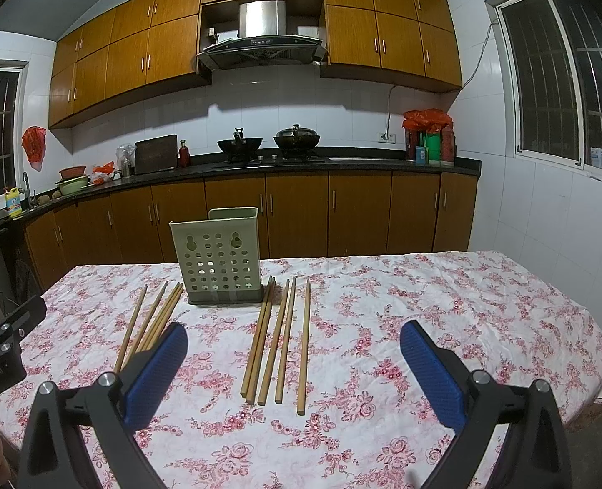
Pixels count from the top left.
**Depth reading at pixel (416, 61)? (Unit: inches) Answer in a sentence.**
It's roughly 55.9 in from the lens.

**Which object lies further away from the lens, pixel (274, 377) or pixel (319, 325)? Answer in a sentence.**
Pixel (319, 325) is the more distant one.

**How far apart, point to point, are pixel (470, 182) and pixel (319, 325)? (Unit: inches) Tell me briefly.**
roughly 72.0 in

**farther from camera: pixel (180, 297) than pixel (379, 181)? Answer yes or no.**
No.

**So how far away from us is pixel (470, 182) in this picture? (Unit: inches) Answer in a sentence.**
I'd estimate 61.7 in.

**What depth would a depth sensor at the camera report for pixel (291, 317)? (Unit: inches) Answer in a sentence.**
It's 14.3 in away.

**In the actual world, pixel (274, 377) is how far from pixel (379, 181)? (Unit: inches) Tell me briefly.**
58.7 in

